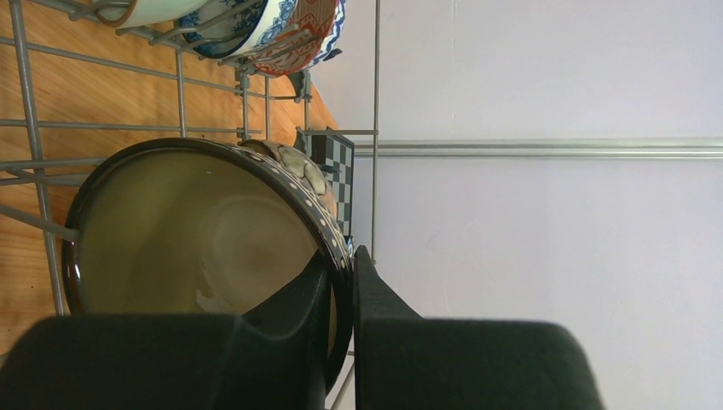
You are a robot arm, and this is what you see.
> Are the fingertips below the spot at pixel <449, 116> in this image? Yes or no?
Yes.
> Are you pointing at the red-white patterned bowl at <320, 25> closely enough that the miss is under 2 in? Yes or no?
Yes.
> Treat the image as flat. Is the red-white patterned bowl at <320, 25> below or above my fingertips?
In the image, the red-white patterned bowl at <320, 25> is above the fingertips.
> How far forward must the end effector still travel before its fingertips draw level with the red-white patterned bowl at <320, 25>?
Something like 22.4 cm.
